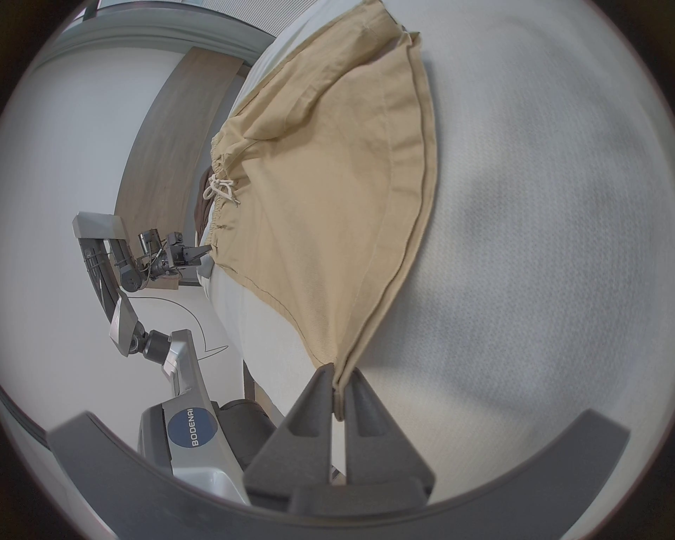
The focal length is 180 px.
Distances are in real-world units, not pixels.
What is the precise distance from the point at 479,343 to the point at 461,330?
0.033 ft

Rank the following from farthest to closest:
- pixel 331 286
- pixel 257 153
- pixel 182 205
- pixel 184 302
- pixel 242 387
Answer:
pixel 242 387 > pixel 184 302 > pixel 182 205 > pixel 257 153 > pixel 331 286

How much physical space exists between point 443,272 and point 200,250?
48.5 cm

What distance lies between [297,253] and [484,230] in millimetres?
126

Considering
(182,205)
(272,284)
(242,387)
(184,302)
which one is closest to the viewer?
(272,284)

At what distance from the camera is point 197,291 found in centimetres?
88.4

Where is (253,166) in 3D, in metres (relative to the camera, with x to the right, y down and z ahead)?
(-0.120, -0.150, 0.226)

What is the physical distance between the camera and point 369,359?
0.11 meters

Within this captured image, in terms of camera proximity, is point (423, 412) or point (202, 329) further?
point (202, 329)

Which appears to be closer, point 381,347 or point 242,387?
point 381,347

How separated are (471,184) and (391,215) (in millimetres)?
42

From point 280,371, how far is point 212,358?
1203 millimetres

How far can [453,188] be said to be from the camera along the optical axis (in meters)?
0.07

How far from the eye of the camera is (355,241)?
111 mm

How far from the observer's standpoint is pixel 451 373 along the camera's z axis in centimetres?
7.2

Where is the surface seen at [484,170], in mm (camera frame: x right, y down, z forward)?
(69, -47, 64)

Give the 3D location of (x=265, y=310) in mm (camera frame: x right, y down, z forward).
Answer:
(-89, 48, 215)

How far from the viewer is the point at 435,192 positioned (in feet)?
0.26

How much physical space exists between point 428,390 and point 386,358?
3.0 cm

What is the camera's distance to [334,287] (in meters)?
0.12

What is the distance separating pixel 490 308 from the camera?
0.06 m

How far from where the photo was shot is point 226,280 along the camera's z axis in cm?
36.0

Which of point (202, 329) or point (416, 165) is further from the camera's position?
point (202, 329)
